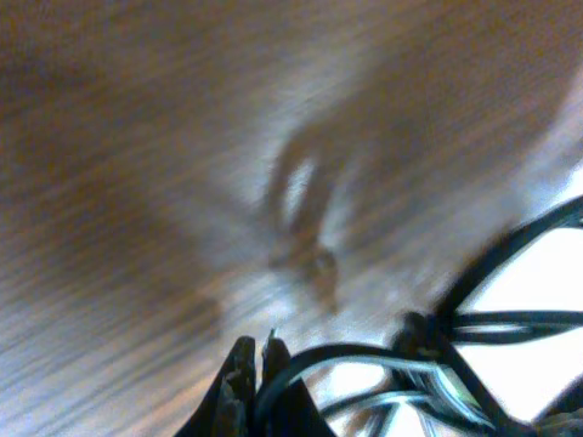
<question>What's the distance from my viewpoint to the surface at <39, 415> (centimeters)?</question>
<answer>8.3 cm</answer>
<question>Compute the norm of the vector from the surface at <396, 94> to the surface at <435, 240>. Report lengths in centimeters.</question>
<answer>6.3 cm</answer>
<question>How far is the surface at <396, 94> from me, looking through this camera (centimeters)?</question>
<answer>10.5 cm</answer>
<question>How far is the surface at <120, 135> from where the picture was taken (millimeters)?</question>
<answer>70 mm</answer>
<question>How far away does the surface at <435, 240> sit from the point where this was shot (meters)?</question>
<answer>0.146 m</answer>
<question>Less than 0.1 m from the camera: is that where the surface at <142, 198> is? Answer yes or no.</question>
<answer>yes</answer>
